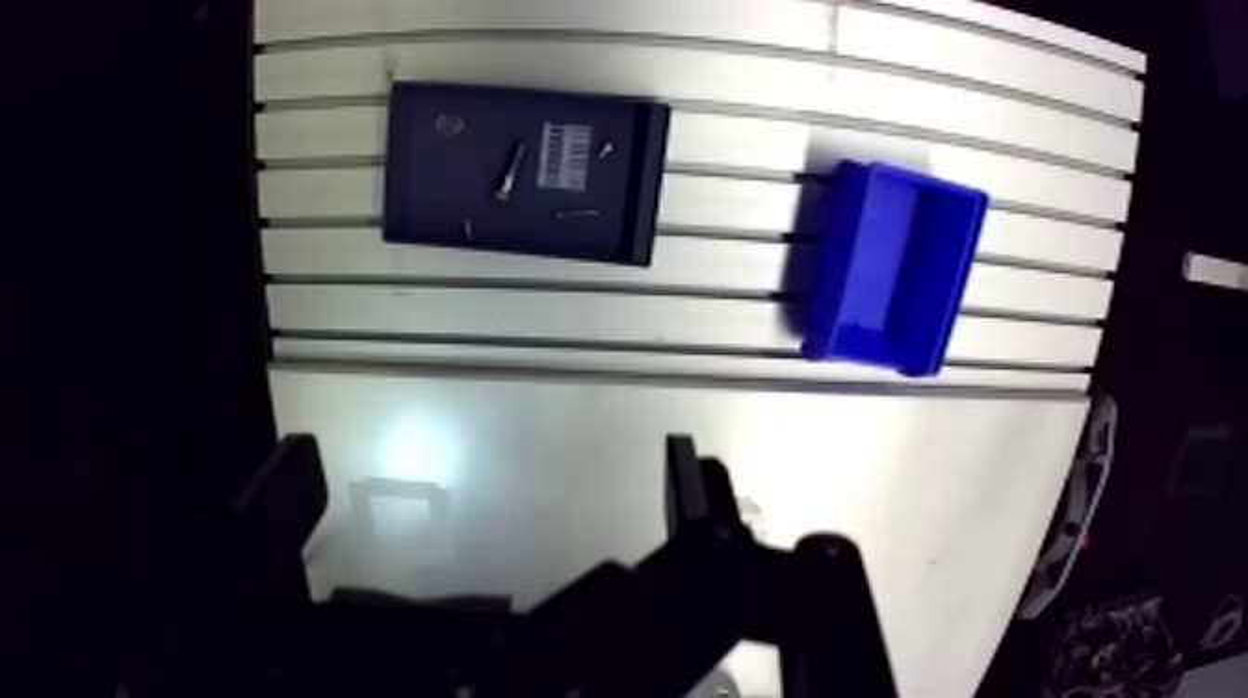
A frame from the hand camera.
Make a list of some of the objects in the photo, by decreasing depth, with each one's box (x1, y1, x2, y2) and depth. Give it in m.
blue plastic bin: [802, 162, 988, 377]; 0.564 m
black tray: [384, 84, 669, 265]; 0.533 m
metal screw: [435, 113, 466, 137]; 0.516 m

